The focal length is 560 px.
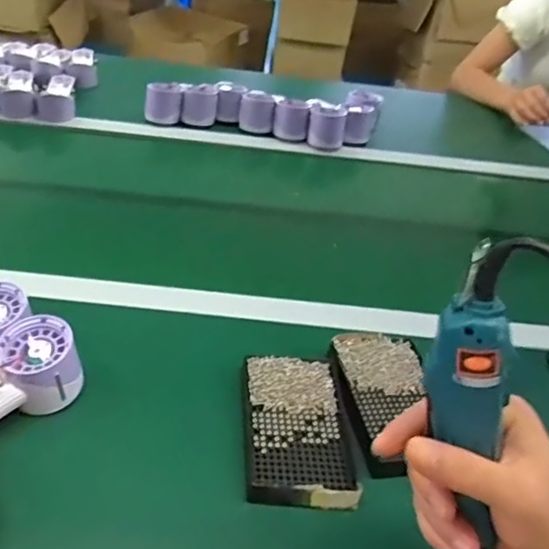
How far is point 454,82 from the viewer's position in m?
1.542

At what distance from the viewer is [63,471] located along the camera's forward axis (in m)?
0.519

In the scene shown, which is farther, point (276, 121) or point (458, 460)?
point (276, 121)

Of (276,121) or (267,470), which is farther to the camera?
(276,121)

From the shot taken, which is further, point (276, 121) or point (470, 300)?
point (276, 121)

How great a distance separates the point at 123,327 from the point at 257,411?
16.5cm

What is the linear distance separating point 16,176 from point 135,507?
2.392 feet

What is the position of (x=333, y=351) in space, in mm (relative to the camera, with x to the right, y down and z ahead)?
(59, 78, 587)

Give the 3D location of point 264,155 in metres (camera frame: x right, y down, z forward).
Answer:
(-0.019, -0.227, 1.056)

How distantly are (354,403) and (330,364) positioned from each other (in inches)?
1.78

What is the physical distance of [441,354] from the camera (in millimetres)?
324

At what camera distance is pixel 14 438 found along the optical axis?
50.6 centimetres

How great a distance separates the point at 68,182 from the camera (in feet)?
3.382

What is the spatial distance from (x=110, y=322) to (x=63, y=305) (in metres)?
0.052

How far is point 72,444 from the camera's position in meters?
0.526

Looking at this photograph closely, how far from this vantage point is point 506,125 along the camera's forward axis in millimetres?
1427

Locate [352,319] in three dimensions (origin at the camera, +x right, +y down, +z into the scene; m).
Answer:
(0.088, 0.051, 0.658)

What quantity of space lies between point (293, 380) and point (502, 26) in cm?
128.2

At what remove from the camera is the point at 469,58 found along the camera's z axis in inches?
62.66

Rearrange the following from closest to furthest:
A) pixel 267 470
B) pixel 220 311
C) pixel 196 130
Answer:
pixel 267 470, pixel 220 311, pixel 196 130

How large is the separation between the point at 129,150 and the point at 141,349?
578 millimetres

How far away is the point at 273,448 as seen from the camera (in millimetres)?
493

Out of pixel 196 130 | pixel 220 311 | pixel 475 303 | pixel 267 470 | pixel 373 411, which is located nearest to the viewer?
pixel 475 303
